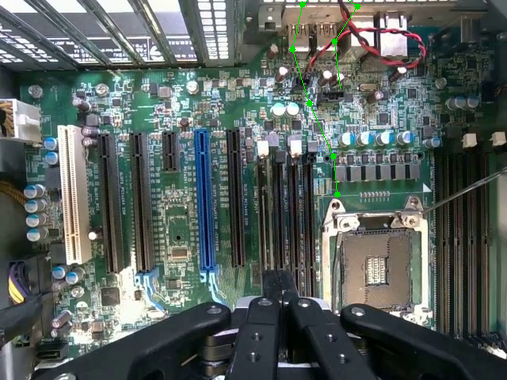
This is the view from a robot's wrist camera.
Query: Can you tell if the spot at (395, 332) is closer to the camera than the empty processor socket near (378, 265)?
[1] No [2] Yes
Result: 2
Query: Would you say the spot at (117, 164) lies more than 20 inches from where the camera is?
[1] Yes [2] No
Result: 2
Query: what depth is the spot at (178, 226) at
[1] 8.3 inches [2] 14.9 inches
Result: 1
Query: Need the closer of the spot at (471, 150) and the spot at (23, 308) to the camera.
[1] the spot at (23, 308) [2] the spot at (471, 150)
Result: 1
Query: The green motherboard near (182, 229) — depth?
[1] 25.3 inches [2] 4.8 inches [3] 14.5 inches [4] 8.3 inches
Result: 4
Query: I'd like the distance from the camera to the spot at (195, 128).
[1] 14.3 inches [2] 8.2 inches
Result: 2
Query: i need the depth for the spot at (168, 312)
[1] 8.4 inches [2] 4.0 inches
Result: 1
